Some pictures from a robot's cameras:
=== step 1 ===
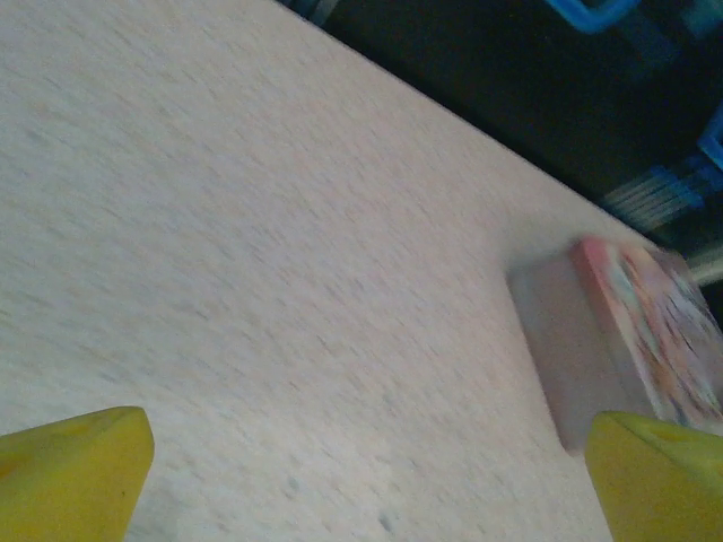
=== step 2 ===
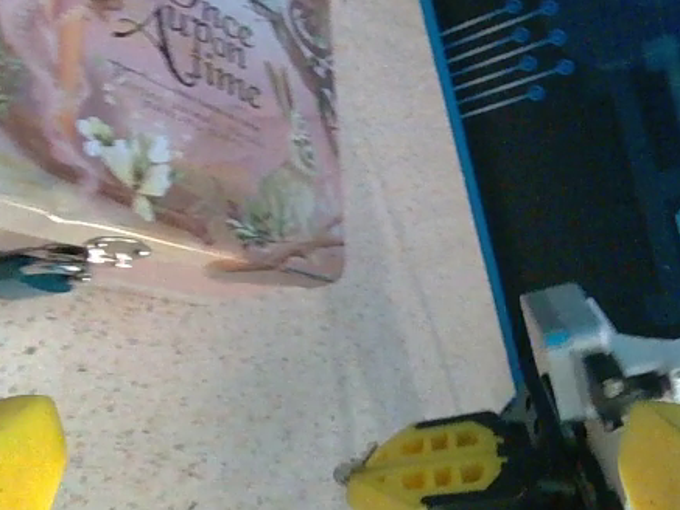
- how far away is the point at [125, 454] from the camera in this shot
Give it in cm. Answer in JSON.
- {"estimate_cm": 27.0}
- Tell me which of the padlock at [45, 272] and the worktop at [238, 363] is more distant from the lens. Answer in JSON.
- {"estimate": "worktop"}
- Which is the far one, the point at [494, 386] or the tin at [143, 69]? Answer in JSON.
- {"estimate": "point at [494, 386]"}
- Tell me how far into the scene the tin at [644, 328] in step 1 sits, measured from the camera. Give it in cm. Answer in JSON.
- {"estimate_cm": 37.5}
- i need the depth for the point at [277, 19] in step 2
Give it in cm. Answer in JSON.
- {"estimate_cm": 28.0}
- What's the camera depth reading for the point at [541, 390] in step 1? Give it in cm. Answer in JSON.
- {"estimate_cm": 39.7}
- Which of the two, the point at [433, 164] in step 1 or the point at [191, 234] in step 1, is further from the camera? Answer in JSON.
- {"estimate": "point at [433, 164] in step 1"}
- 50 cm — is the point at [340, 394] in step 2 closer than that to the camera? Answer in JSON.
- {"estimate": true}
